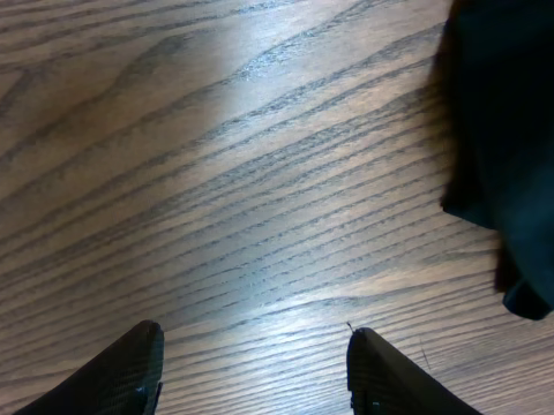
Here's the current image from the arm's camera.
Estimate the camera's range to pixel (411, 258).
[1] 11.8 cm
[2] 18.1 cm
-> [2] 18.1 cm
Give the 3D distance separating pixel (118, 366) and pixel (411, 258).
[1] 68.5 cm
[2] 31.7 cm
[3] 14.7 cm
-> [3] 14.7 cm
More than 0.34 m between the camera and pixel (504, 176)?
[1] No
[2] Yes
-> [1] No
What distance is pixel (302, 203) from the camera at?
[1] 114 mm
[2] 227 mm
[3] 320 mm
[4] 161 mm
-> [4] 161 mm
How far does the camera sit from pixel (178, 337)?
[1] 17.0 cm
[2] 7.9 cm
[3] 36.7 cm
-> [1] 17.0 cm
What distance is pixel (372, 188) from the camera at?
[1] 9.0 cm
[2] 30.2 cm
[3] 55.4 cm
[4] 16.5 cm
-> [4] 16.5 cm
